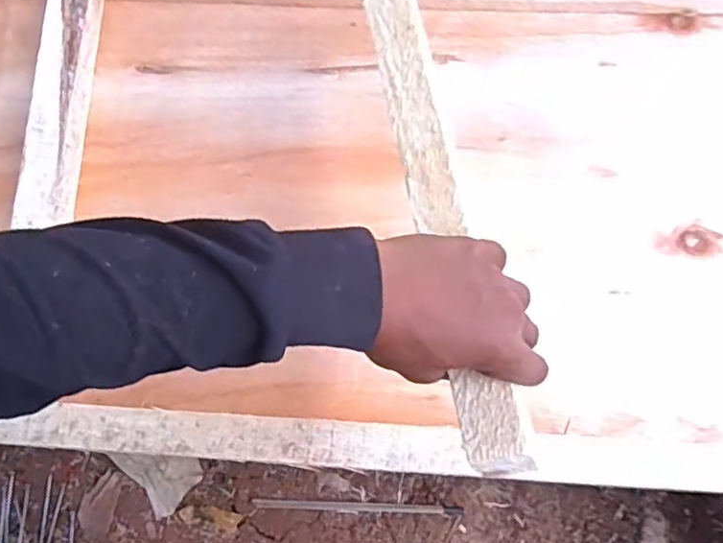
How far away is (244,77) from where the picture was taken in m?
0.681

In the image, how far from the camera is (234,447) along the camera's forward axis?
19.70 inches

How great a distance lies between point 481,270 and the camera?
1.249 feet

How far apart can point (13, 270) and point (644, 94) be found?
631 mm

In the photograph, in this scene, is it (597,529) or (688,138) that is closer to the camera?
(597,529)

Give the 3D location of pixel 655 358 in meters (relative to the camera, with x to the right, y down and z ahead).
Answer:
(0.266, 0.087, 0.641)

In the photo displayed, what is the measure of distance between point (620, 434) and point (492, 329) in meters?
0.297

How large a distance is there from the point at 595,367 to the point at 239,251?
439 millimetres

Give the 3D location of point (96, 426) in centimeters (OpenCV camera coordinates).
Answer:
(-22.2, 12.9, 49.2)

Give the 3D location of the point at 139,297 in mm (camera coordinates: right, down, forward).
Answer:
(-100, 12, 275)

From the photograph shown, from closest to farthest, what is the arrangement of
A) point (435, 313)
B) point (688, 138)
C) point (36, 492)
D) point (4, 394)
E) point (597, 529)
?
point (4, 394) < point (435, 313) < point (36, 492) < point (597, 529) < point (688, 138)

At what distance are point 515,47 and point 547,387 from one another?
34.5 centimetres

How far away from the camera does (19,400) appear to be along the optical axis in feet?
0.881

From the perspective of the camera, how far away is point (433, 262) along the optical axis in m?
0.373

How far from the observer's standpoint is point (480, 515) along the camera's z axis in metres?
0.599

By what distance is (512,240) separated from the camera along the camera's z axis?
0.663 metres

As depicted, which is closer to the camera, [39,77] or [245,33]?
[39,77]

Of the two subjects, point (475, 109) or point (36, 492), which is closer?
point (36, 492)

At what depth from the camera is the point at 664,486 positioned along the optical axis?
1.776 ft

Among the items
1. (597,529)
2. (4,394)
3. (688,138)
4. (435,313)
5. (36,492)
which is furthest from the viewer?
(688,138)

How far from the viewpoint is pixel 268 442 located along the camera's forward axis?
1.664ft

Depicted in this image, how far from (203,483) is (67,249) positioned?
0.372m

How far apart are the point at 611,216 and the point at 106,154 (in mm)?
489
